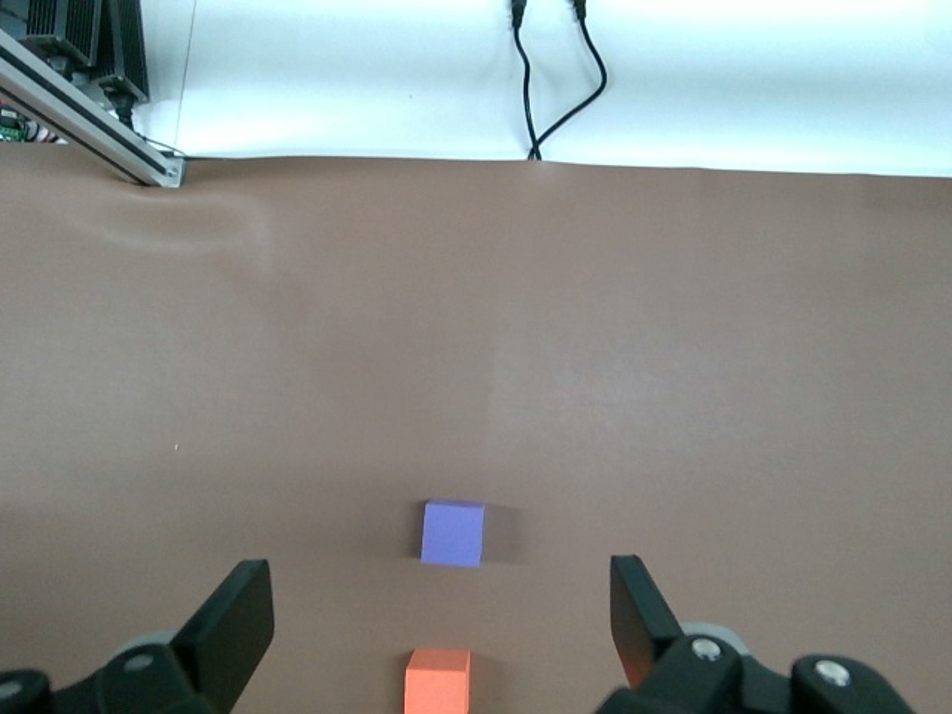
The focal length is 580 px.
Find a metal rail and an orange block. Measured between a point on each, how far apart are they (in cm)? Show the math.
Metal rail: pixel (88, 110), depth ≈ 58.9 cm
Orange block: pixel (438, 682), depth ≈ 58.0 cm
Difference across the image ≈ 68.8 cm
Depth difference = 58.9 - 58.0 = 0.9 cm
Straight-line distance = √(difference across the image² + depth difference²) = √(68.8² + 0.9²) = 68.8 cm
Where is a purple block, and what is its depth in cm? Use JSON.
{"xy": [452, 533], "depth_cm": 59.3}
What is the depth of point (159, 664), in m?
0.10
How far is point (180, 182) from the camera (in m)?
0.73
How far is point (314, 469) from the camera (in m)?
0.67
